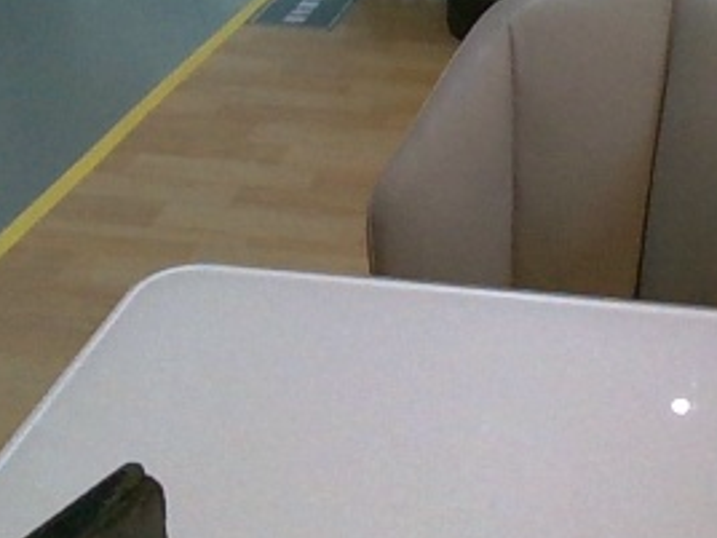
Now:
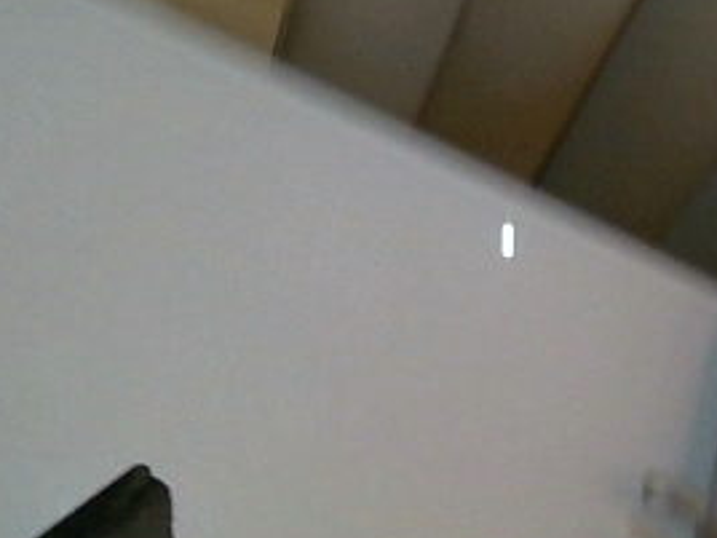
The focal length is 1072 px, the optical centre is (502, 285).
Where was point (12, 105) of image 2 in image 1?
[171, 371]
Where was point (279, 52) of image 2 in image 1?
[375, 273]
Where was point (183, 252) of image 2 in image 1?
[337, 437]
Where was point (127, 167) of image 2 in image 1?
[274, 387]
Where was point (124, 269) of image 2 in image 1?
[293, 463]
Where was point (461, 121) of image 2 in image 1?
[550, 269]
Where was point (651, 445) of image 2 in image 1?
out of view
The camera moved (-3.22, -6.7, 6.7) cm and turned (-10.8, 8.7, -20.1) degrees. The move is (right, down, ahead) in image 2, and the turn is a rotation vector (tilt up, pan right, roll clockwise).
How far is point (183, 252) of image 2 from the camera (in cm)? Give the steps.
In image 1: (337, 437)
Lens distortion: small
Corrected for the turn = (337, 437) rotated by (10.8, -8.7, 20.1) degrees = (160, 142)
Parallax in y = 142 - 252 = -110 px
Pixels from centre = 142 - 285 = -143 px
Depth = (focal length × move down - pixels from centre × move ahead) / parallax = (1072 × (-6.7) - (-143) × 6.7) / (-110) = (-7182.4 - (-958.1)) / (-110) = -6224.3 / (-110) = 56.6 cm
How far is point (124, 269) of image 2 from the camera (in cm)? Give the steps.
In image 1: (293, 463)
Lens distortion: small
Corrected for the turn = (293, 463) rotated by (10.8, -8.7, 20.1) degrees = (107, 152)
Parallax in y = 152 - 269 = -117 px
Pixels from centre = 152 - 285 = -133 px
Depth = (focal length × move down - pixels from centre × move ahead) / parallax = (1072 × (-6.7) - (-133) × 6.7) / (-117) = (-7182.4 - (-891.1)) / (-117) = -6291.3 / (-117) = 53.8 cm
